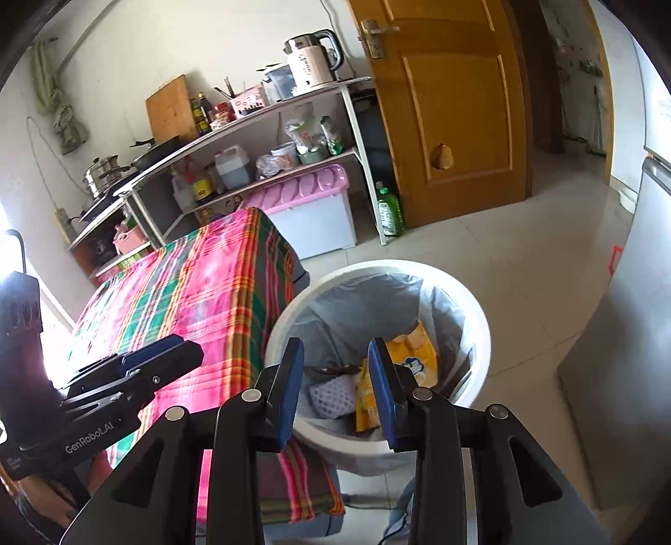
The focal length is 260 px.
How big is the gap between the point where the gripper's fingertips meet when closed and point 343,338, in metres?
0.253

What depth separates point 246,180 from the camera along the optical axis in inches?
46.80

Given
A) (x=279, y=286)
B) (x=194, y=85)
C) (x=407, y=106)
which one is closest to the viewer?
(x=279, y=286)

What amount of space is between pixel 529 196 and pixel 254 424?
169.4cm

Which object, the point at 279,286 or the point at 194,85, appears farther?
the point at 194,85

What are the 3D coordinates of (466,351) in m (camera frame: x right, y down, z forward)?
(0.147, 0.077, 0.253)

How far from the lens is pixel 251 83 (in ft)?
2.805

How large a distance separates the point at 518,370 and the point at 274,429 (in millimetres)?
770

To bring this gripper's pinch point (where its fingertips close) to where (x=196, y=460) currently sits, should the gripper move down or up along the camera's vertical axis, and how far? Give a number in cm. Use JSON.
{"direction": "down", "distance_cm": 2.0}

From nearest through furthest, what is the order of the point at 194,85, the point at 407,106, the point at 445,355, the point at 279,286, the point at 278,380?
the point at 278,380 < the point at 445,355 < the point at 279,286 < the point at 407,106 < the point at 194,85

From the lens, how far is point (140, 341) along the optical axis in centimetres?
30.0

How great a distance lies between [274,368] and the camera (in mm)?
95

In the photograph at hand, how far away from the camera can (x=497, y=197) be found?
3.605ft

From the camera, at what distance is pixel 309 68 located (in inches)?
25.74

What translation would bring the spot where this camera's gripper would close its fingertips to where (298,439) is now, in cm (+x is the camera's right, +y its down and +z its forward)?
(-3.4, 11.3, 8.3)

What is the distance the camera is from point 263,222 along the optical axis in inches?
20.72

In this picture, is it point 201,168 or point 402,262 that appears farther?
point 201,168

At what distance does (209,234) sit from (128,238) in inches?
35.27

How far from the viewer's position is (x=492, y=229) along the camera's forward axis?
103.7cm

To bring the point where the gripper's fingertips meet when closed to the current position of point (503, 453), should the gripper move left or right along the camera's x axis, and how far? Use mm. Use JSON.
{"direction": "right", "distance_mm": 45}

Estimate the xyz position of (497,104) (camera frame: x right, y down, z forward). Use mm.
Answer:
(749, -815, 787)

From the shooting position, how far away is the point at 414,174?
40.17 inches

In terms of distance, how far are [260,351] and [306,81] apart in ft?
2.898

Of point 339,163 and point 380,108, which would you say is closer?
point 380,108

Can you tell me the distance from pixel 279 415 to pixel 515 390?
736 millimetres

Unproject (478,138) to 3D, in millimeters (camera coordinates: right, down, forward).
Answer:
(660, -653, 907)

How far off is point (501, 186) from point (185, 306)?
1.406 m
